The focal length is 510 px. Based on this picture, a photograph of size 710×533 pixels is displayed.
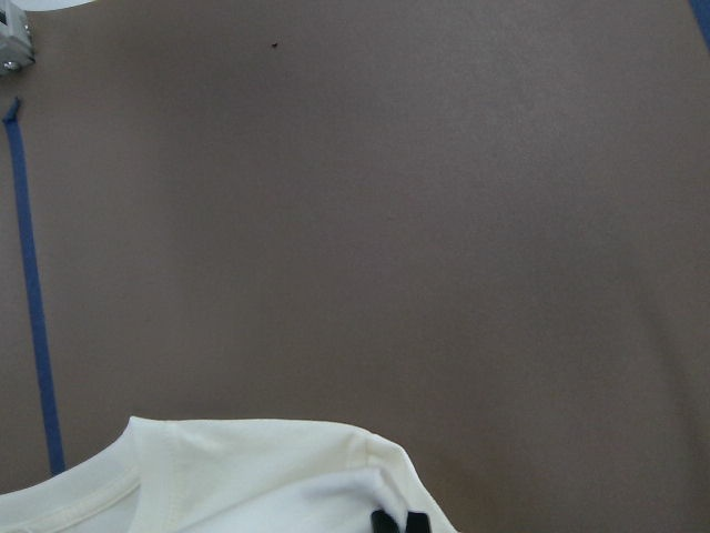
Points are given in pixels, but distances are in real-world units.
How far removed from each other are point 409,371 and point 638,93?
7.03 inches

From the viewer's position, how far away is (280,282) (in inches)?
11.09

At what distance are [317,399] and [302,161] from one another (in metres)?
0.130

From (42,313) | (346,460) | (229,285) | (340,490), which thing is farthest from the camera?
(42,313)

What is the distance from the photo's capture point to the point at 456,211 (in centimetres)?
26.5

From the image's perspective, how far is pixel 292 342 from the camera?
0.904 ft

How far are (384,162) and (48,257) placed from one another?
0.217 meters

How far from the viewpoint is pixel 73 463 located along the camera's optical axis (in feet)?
0.967

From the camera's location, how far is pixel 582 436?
0.238 meters

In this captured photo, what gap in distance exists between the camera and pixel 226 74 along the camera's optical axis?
307 millimetres

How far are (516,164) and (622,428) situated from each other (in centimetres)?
13.5

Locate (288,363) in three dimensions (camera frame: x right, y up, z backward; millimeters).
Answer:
(-36, -53, -274)

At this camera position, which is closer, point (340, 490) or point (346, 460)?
point (340, 490)

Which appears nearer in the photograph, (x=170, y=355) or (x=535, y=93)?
(x=535, y=93)

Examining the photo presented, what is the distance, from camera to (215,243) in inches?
11.56

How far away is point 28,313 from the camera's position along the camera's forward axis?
0.316m

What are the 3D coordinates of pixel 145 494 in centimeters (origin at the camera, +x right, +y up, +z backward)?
(-11.4, -12.4, -27.7)

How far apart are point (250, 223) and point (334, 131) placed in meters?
0.070

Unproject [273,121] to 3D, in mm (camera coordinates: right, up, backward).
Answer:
(-48, 83, -296)

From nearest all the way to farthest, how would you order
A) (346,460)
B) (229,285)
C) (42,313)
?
(346,460) → (229,285) → (42,313)

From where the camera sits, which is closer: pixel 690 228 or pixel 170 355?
pixel 690 228

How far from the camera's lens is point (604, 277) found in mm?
245

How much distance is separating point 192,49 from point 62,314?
0.180 meters
